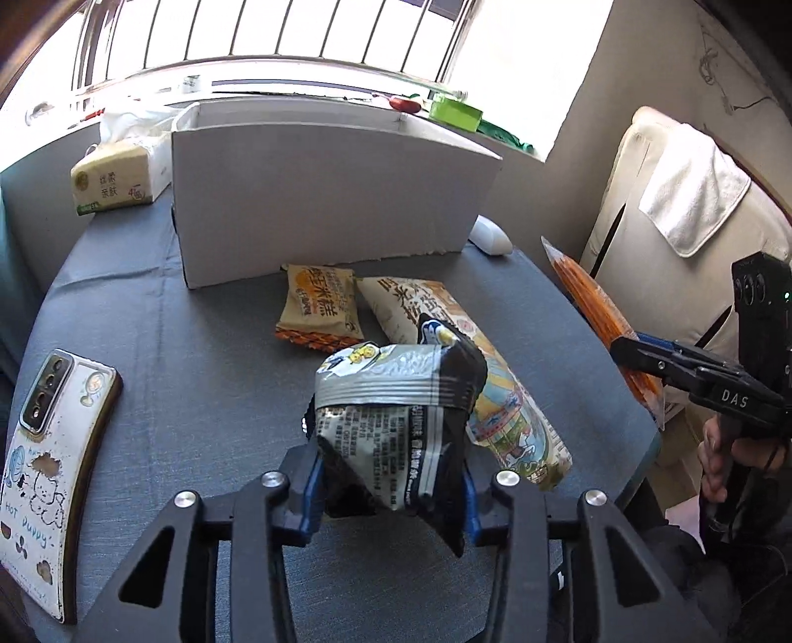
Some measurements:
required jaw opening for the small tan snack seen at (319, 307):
4.7 centimeters
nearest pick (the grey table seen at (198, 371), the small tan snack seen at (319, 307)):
the grey table
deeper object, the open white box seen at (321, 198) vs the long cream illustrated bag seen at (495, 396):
the open white box
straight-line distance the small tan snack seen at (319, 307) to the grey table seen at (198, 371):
8.6 centimeters
